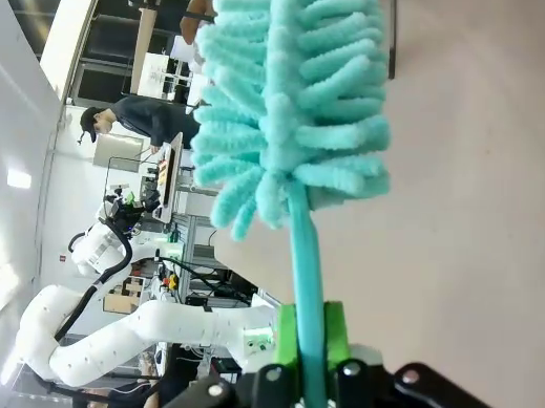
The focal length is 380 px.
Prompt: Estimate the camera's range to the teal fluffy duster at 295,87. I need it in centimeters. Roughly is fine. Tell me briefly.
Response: The distance from the camera to the teal fluffy duster at 295,87 is 13 centimeters.

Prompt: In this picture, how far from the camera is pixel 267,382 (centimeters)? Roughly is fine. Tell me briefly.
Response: From where the picture was taken, pixel 267,382 is about 10 centimeters away.

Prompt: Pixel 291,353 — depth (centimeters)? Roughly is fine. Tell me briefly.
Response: The camera is separated from pixel 291,353 by 12 centimeters.

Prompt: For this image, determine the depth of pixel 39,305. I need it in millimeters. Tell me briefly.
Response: Measured from the camera, pixel 39,305 is 893 millimeters away.

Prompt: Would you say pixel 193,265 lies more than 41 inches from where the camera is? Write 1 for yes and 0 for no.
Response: 1

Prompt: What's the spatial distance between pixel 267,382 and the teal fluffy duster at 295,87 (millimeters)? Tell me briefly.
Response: Going straight from pixel 267,382 to the teal fluffy duster at 295,87 covers 100 millimeters.

